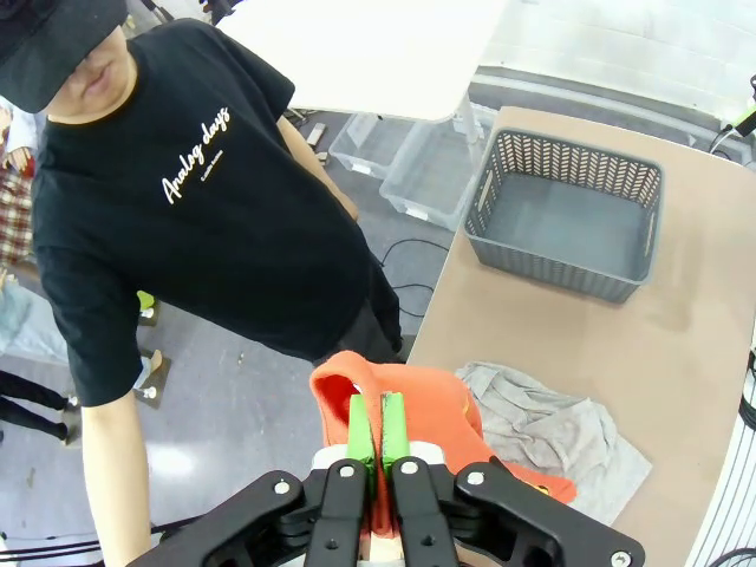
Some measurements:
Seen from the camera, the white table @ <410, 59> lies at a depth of 1003 mm.
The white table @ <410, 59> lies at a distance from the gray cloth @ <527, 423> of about 903 mm.
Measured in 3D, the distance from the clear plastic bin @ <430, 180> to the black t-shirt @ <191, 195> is 1484 mm.
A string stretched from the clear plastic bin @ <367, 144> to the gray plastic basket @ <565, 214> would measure 1514 mm.
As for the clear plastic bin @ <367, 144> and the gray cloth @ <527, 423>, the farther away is the clear plastic bin.
